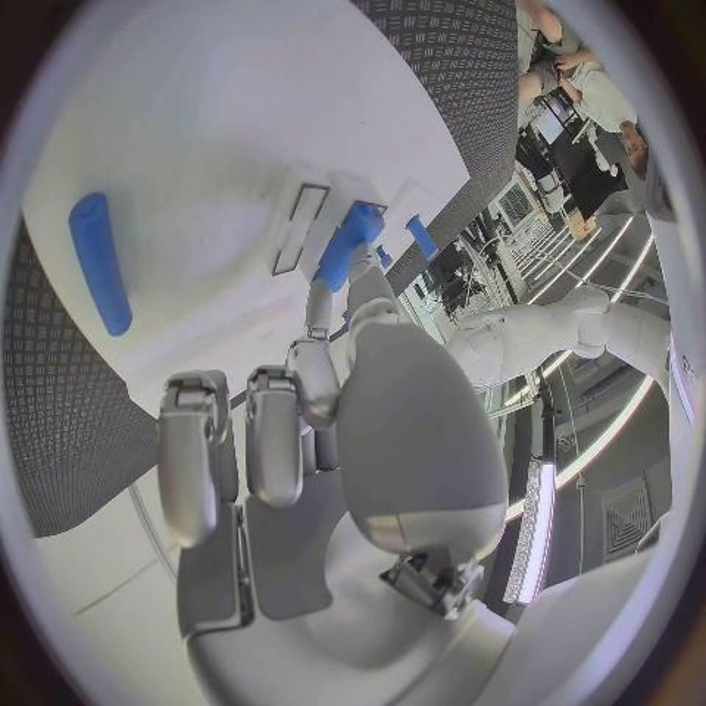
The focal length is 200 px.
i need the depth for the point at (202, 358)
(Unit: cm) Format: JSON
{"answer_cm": 15.2}
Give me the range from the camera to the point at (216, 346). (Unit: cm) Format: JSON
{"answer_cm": 15.8}
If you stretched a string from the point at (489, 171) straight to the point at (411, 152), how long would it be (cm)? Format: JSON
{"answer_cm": 28.2}
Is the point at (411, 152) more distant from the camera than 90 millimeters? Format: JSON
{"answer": true}
